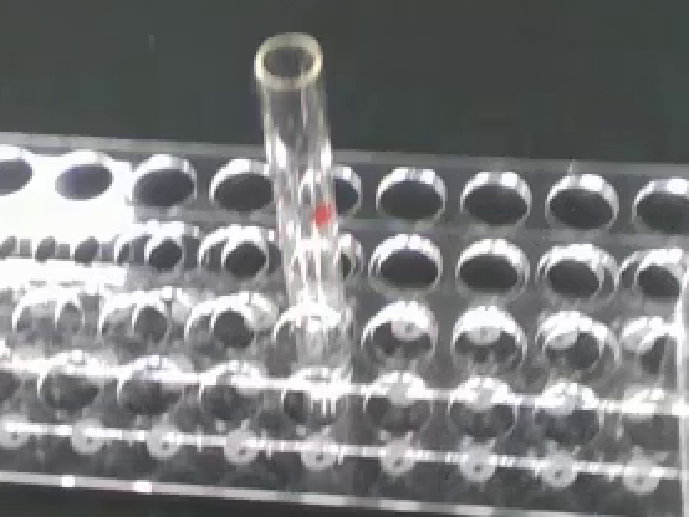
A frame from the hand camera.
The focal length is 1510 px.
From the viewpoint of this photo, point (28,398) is 47.3 centimeters away.
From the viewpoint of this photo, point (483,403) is 44.1 centimeters away.
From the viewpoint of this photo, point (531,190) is 44.4 centimeters away.
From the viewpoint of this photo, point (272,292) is 45.3 centimeters away.
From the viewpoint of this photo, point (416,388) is 43.1 centimeters away.
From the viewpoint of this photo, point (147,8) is 58.2 centimeters away.
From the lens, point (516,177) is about 44.3 centimeters away.
